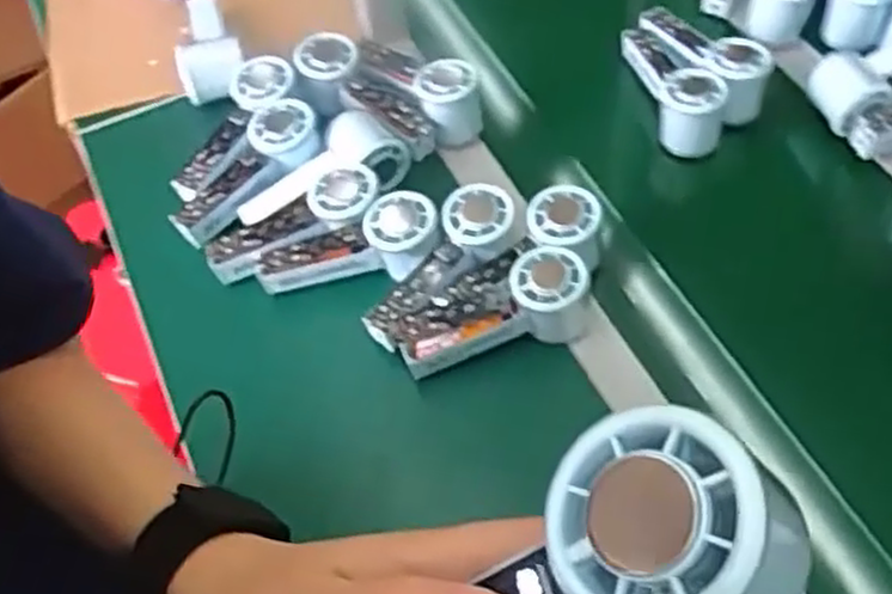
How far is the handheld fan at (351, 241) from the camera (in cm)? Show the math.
Opposite edges: (265, 291), (437, 208)
True size ≈ 15.6 cm
Size in pixels = √((437 − 265)² + (291 − 208)²) = 191 px
Focal length ≈ 870 px
Distance = focal length × true size ÷ size in pixels = 870 × 15.6 ÷ 191 = 71.1 cm
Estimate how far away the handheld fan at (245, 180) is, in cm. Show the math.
Opposite edges: (173, 226), (313, 112)
True size ≈ 15.7 cm
Size in pixels = √((313 − 173)² + (226 − 112)²) = 181 px
Distance = focal length × true size ÷ size in pixels = 870 × 15.7 ÷ 181 = 75.5 cm
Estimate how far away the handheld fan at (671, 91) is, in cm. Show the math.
Opposite edges: (638, 26), (695, 162)
True size ≈ 13.7 cm
Size in pixels = √((695 − 638)² + (162 − 26)²) = 147 px
Distance = focal length × true size ÷ size in pixels = 870 × 13.7 ÷ 147 = 81.1 cm
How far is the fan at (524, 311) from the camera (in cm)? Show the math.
Opposite edges: (399, 347), (590, 301)
True size ≈ 15.3 cm
Size in pixels = √((590 − 399)² + (347 − 301)²) = 196 px
Distance = focal length × true size ÷ size in pixels = 870 × 15.3 ÷ 196 = 67.9 cm
